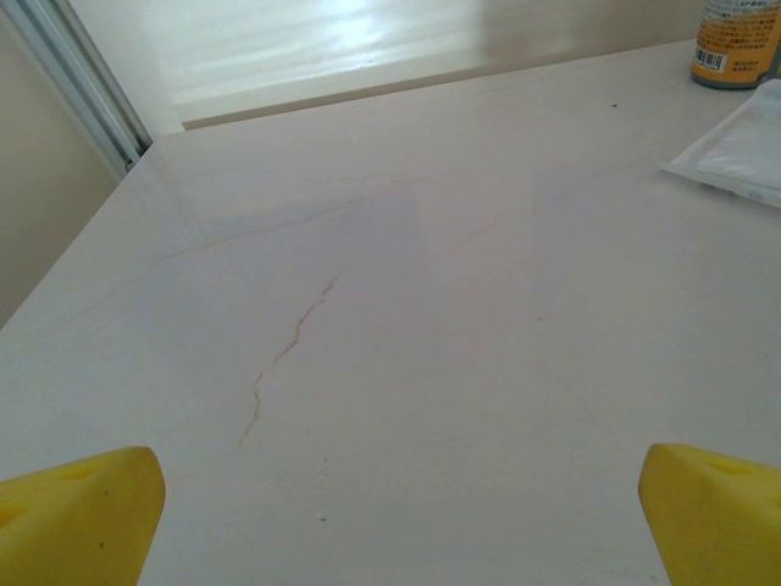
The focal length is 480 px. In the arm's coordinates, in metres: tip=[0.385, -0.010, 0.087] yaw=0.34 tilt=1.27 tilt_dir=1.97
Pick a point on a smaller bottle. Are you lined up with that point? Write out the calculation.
Smaller bottle: at (738, 42)
Where the gripper would land, going straight down: (443, 584)
Gap right in the image ≈ 0.196 m
Gap up in the image ≈ 0.257 m
Image right, in the arm's axes = (cos(yaw), sin(yaw)) = (cos(0.34), sin(0.34)) = (0.943, 0.333)
Image up, in the arm's axes = (-sin(yaw), cos(yaw)) = (-0.333, 0.943)
Move = gap right · image right + gap up · image up = 0.196 · (0.943, 0.333) + 0.257 · (-0.333, 0.943) = (0.099, 0.308) m
Target = tip + move = (0.385, -0.010) + (0.099, 0.308) = (0.484, 0.298) m
Length of the move = √(0.099² + 0.308²) = 0.324 m
Lined up (within 0.02 m)? 0.324 ≥ 0.02, so no
